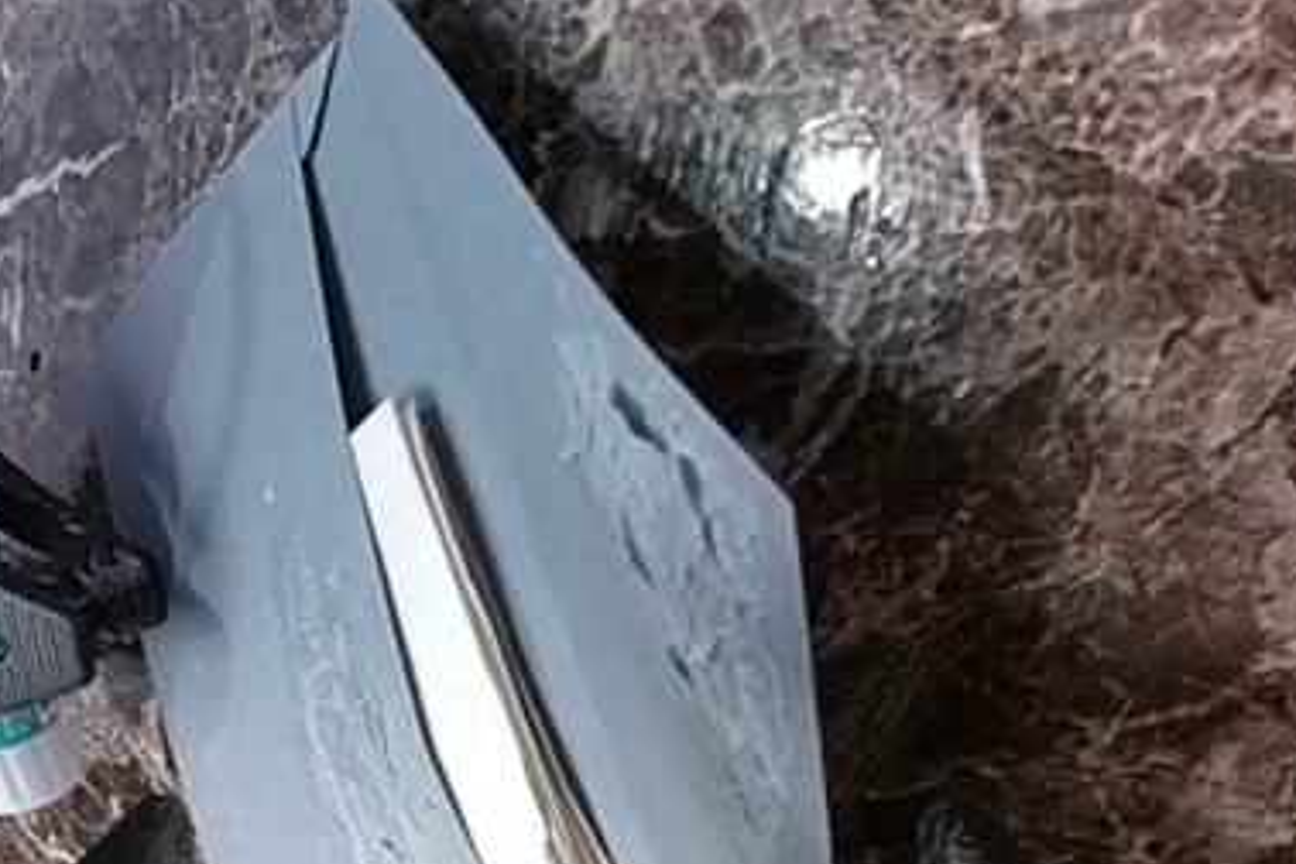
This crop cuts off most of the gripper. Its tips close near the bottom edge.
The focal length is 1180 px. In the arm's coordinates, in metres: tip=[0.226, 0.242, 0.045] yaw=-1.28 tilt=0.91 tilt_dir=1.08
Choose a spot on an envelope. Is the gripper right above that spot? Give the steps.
Envelope: pixel (368, 258)
Going straight down, the gripper lands at: (762, 774)
Offset right in the image ≈ -0.071 m
Offset up in the image ≈ 0.064 m
Image right, in the arm's axes = (cos(yaw), sin(yaw)) = (cos(-1.28), sin(-1.28)) = (0.287, -0.958)
Image up, in the arm's axes = (-sin(yaw), cos(yaw)) = (0.958, 0.287)
Move = offset right × image right + offset up × image up = -0.071 × (0.287, -0.958) + 0.064 × (0.958, 0.287) = (0.041, 0.086) m
New position = tip + move = (0.226, 0.242) + (0.041, 0.086) = (0.267, 0.328) m
Length of the move = √(0.041² + 0.086²) = 0.095 m
Lined up (within 0.02 m)? 0.095 ≥ 0.02, so no
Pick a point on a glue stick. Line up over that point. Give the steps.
Glue stick: pixel (18, 759)
Going straight down, the gripper lands at: (762, 774)
Offset right in the image ≈ -0.149 m
Offset up in the image ≈ -0.027 m
Image right, in the arm's axes = (cos(yaw), sin(yaw)) = (cos(-1.28), sin(-1.28)) = (0.287, -0.958)
Image up, in the arm's axes = (-sin(yaw), cos(yaw)) = (0.958, 0.287)
Move = offset right × image right + offset up × image up = -0.149 × (0.287, -0.958) + (-0.027) × (0.958, 0.287) = (-0.069, 0.135) m
New position = tip + move = (0.226, 0.242) + (-0.069, 0.135) = (0.157, 0.377) m
Length of the move = √((-0.069)² + 0.135²) = 0.152 m
Lined up already (within 0.02 m)? 0.152 ≥ 0.02, so no
